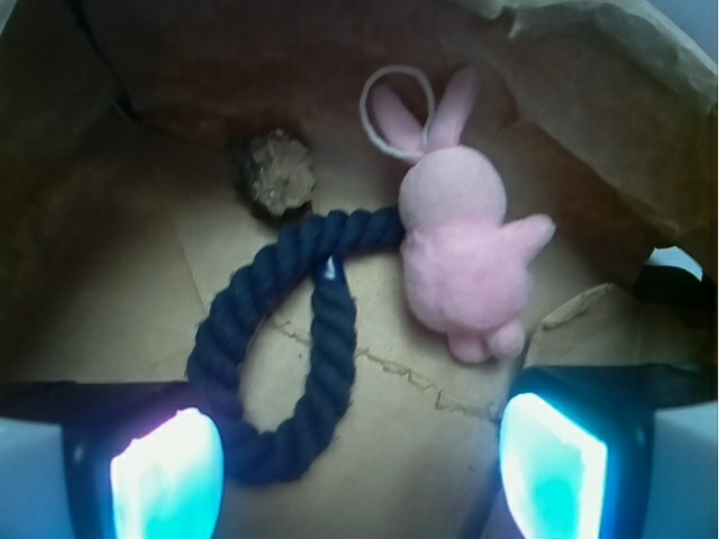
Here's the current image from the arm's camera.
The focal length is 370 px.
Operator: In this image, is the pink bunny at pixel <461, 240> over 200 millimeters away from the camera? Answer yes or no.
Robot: No
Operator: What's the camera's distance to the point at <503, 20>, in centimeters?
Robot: The point at <503, 20> sits about 9.1 centimeters away.
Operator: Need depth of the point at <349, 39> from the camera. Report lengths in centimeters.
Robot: 12.3 centimeters or so.
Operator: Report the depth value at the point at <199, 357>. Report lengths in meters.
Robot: About 0.112 meters from the camera.
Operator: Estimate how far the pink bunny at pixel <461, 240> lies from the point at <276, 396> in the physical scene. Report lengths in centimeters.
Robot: Around 8.3 centimeters.
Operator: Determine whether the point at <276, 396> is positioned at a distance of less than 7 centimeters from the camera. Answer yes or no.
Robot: No
